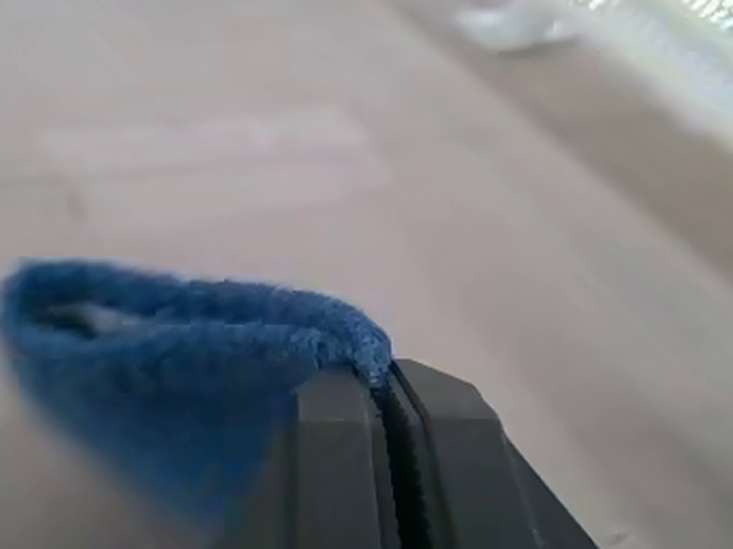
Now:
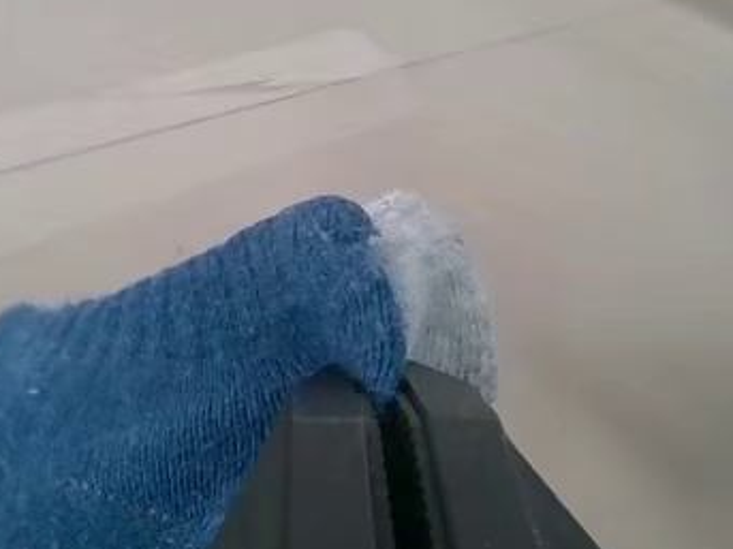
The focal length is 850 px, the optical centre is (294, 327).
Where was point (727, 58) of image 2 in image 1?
[577, 181]
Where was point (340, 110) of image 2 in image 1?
[334, 170]
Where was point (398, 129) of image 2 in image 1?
[374, 192]
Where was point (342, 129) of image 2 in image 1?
[338, 185]
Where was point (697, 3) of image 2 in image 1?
[557, 136]
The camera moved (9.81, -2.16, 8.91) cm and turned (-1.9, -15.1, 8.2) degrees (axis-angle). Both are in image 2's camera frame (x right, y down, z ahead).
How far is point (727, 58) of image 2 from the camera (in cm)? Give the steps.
Match in image 1: (577, 181)
Lens distortion: small
Without the rotation = (577, 181) rotated by (1.9, 15.1, -8.2) degrees = (828, 68)
Shift in x = 828 - 727 = 101 px
Pixels from centre = 828 - 294 = 534 px
Depth = (focal length · move right - pixels from centre · move ahead) / shift = (850 · 9.81 - 534 · 8.91) / 101 = (8338.5 - 4757.94) / 101 = 3580.56 / 101 = 35.5 cm
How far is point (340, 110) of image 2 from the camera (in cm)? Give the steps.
Match in image 1: (334, 170)
Lens distortion: small
Without the rotation = (334, 170) rotated by (1.9, 15.1, -8.2) degrees = (540, 112)
Shift in x = 540 - 340 = 200 px
Pixels from centre = 540 - 294 = 246 px
Depth = (focal length · move right - pixels from centre · move ahead) / shift = (850 · 9.81 - 246 · 8.91) / 200 = (8338.5 - 2191.86) / 200 = 6146.64 / 200 = 30.7 cm
